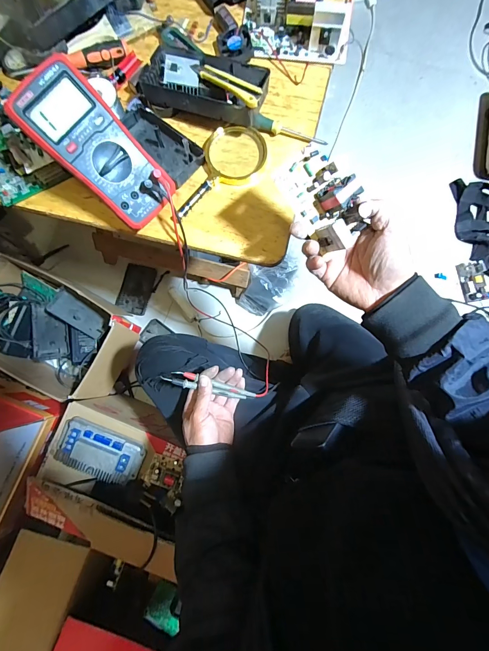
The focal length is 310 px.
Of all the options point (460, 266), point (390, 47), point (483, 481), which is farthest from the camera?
point (390, 47)

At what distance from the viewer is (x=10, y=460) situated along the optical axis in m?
0.599

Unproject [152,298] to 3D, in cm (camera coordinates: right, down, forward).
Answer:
(-29.3, -8.5, 98.4)

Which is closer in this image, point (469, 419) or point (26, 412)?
point (469, 419)

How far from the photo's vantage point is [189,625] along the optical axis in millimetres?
338

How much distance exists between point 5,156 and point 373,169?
1.029 m

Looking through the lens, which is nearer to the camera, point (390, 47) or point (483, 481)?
point (483, 481)

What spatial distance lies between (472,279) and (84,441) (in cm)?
113.2

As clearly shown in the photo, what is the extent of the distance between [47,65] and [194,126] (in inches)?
7.67

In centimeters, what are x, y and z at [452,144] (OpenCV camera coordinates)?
(69.9, -60.9, 103.5)

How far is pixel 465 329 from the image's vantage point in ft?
1.040

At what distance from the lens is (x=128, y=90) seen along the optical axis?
0.475m

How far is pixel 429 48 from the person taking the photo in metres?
1.064

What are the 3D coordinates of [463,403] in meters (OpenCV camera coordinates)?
(0.222, 0.079, 0.313)

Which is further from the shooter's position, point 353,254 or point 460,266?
point 460,266

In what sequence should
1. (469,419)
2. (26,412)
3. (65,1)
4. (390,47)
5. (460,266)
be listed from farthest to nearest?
1. (390,47)
2. (460,266)
3. (26,412)
4. (65,1)
5. (469,419)

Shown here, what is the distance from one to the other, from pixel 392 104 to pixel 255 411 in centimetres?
114.6

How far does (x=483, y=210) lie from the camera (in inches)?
38.34

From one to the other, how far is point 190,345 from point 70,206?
0.301 meters

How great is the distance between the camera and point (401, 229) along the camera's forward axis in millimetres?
1017

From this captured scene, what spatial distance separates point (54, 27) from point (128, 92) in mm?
115

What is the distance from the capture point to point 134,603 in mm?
761

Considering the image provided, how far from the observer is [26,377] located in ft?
2.574
